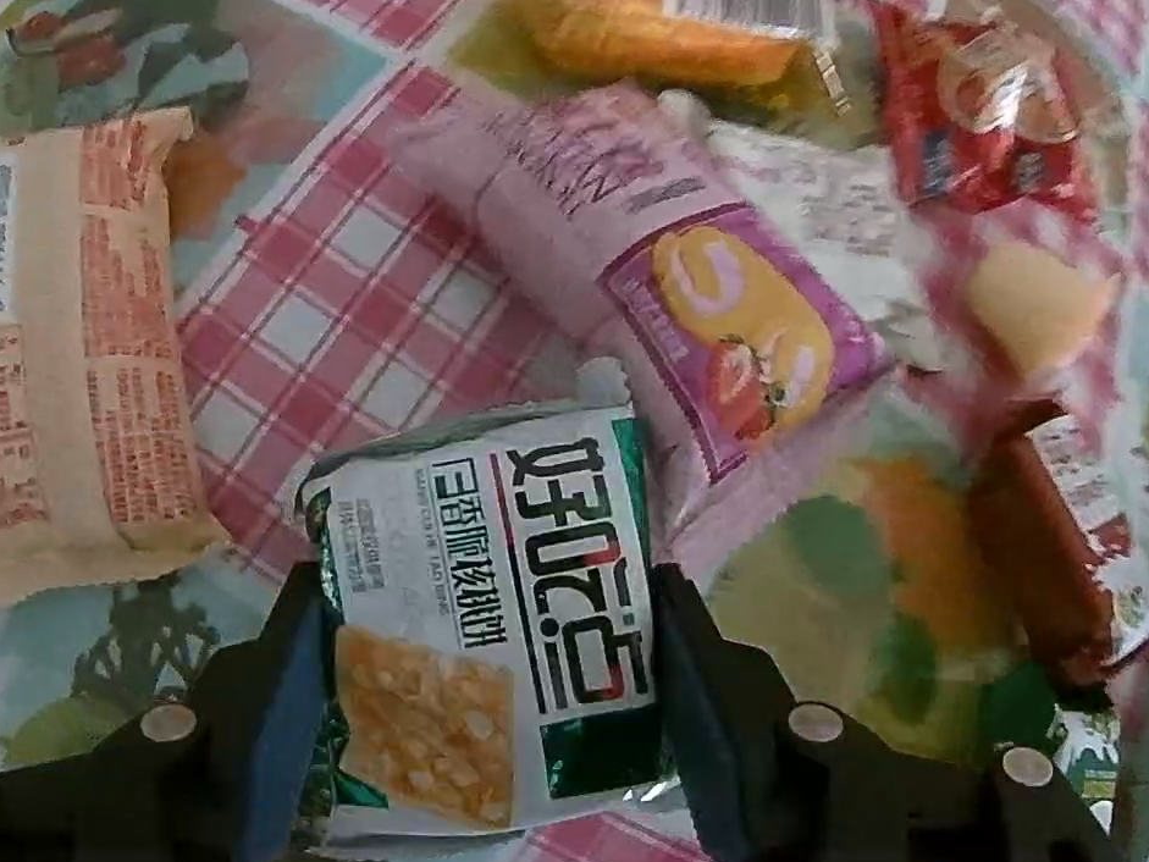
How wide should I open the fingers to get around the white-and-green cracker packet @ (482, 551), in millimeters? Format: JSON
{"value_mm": 46}
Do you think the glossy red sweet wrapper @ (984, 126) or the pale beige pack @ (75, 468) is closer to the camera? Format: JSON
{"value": "pale beige pack"}
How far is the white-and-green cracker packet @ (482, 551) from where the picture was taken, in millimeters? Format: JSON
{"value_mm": 107}
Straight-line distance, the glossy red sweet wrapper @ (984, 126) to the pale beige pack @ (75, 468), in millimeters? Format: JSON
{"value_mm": 240}
